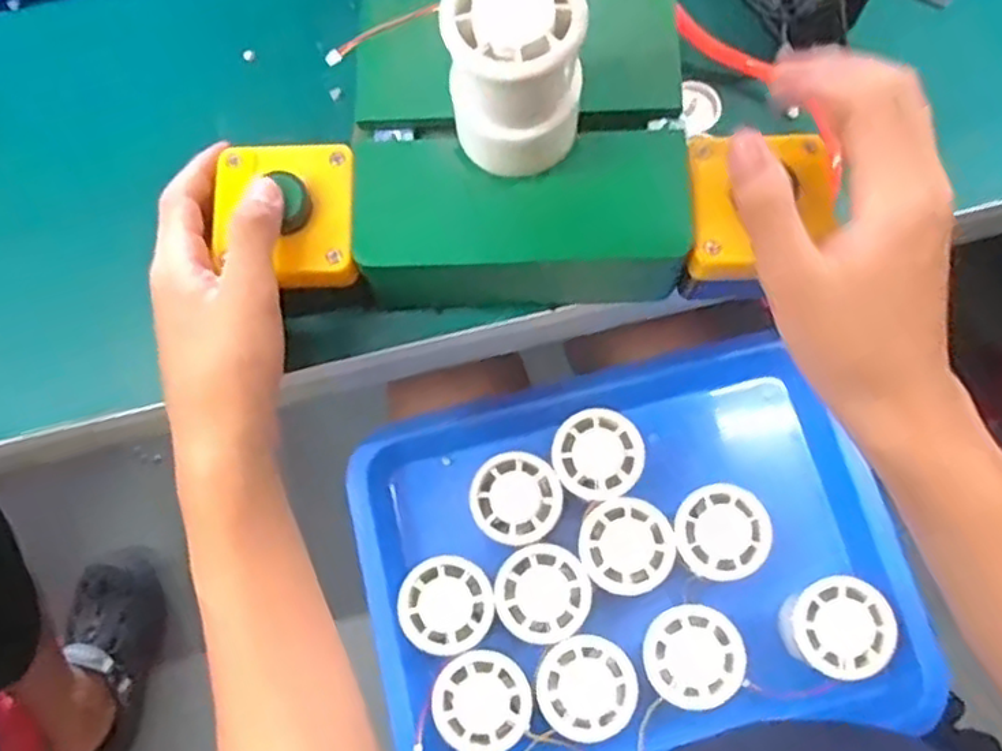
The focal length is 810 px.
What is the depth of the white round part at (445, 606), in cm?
50.9
